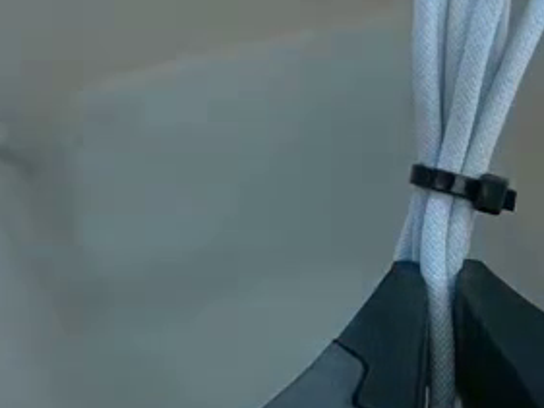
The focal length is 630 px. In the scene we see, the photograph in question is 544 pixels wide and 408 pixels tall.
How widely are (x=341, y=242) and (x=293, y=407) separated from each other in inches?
4.36

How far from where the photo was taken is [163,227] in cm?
17.4

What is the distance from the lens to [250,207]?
6.87 inches

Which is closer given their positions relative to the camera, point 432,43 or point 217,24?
point 432,43

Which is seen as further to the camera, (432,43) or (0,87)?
(0,87)

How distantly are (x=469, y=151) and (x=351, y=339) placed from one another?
0.133 ft

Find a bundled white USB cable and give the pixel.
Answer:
(481, 57)

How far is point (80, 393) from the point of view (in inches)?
6.52

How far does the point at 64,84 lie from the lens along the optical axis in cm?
17.9

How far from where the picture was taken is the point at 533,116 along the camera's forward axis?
0.564ft

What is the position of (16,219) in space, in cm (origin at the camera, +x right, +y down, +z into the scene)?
(-6.3, 0.4, 17.4)

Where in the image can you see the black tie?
[463,192]

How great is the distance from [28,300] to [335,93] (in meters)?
0.096

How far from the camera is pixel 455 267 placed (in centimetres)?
9.7

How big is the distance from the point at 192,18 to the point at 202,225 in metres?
0.056

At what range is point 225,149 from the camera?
0.178 m

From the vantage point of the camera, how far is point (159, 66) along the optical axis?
0.183 metres

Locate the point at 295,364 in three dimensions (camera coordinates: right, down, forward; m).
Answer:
(0.007, 0.042, 0.167)
